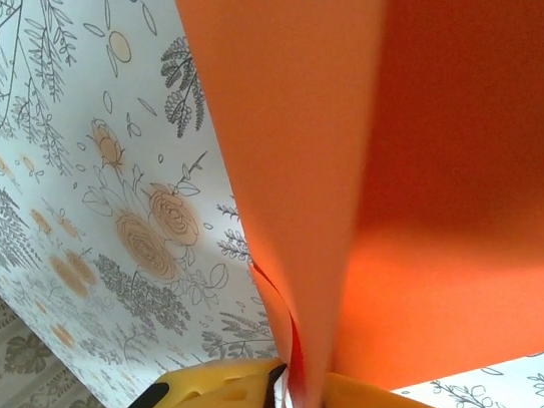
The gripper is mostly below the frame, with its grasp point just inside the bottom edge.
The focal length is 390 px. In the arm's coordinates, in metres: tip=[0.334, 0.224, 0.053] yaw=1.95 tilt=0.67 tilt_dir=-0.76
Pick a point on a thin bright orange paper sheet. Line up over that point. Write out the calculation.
Thin bright orange paper sheet: at (413, 145)
Spot straight below the gripper: (354, 307)
Gap right in the image ~ 0.007 m
Gap up in the image ~ 0.049 m
Image right, in the arm's axes = (cos(yaw), sin(yaw)) = (cos(1.95), sin(1.95)) = (-0.370, 0.929)
Image up, in the arm's axes = (-sin(yaw), cos(yaw)) = (-0.929, -0.370)
Move = gap right * image right + gap up * image up = 0.007 * (-0.370, 0.929) + 0.049 * (-0.929, -0.370) = (-0.048, -0.012) m
Goal = tip + move = (0.334, 0.224) + (-0.048, -0.012) = (0.286, 0.212) m
Distance to move = sqrt((-0.048)**2 + (-0.012)**2) = 0.049 m
Lined up already (within 0.02 m)? 0.049 >= 0.02, so no
